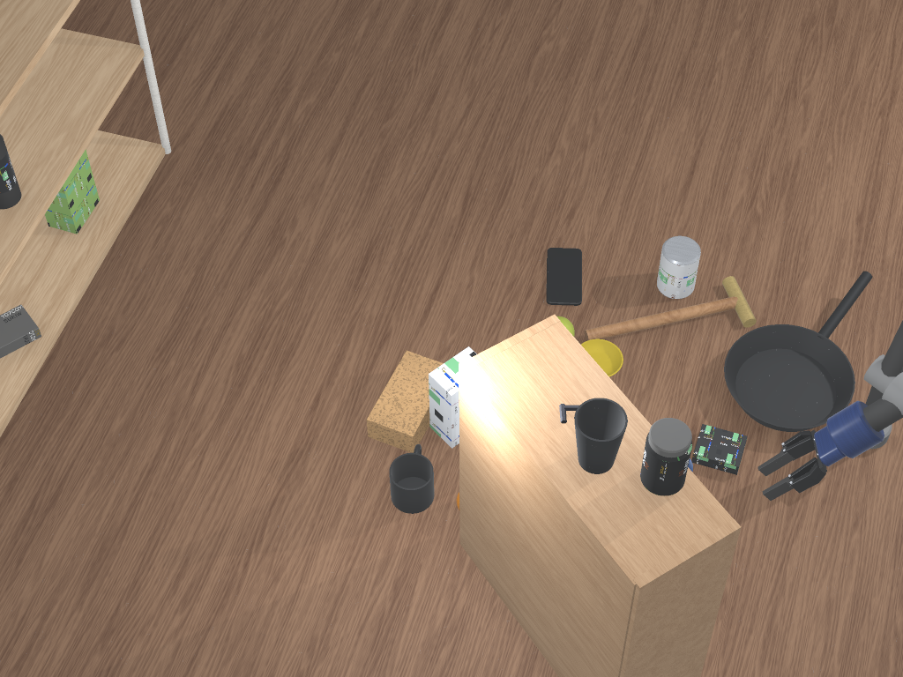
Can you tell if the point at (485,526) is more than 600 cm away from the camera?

nope

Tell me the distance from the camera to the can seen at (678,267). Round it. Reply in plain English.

Along the camera's viewing axis, the can seen at (678,267) is 297 cm out.

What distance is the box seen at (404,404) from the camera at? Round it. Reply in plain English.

The box seen at (404,404) is at a depth of 283 cm.

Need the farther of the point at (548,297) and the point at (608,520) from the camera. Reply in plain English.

Out of the point at (548,297) and the point at (608,520), the one further from the camera is the point at (548,297).

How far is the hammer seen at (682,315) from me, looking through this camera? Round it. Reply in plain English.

Seen from the camera, the hammer seen at (682,315) lies at a depth of 300 cm.

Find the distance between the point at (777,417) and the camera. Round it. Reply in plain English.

The camera's distance to the point at (777,417) comes out to 287 cm.

